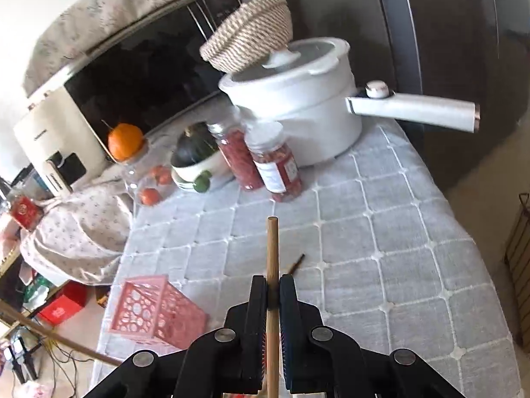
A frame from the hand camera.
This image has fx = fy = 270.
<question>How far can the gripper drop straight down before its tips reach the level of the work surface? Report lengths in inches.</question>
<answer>roughly 7.0 inches</answer>
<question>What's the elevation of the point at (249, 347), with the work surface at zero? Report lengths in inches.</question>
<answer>roughly 8.4 inches</answer>
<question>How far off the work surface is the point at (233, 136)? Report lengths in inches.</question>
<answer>roughly 4.3 inches</answer>
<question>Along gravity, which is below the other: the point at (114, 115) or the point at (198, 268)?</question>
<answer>the point at (198, 268)</answer>
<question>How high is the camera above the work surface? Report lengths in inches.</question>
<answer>roughly 11.5 inches</answer>
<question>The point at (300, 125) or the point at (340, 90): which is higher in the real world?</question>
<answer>the point at (340, 90)</answer>
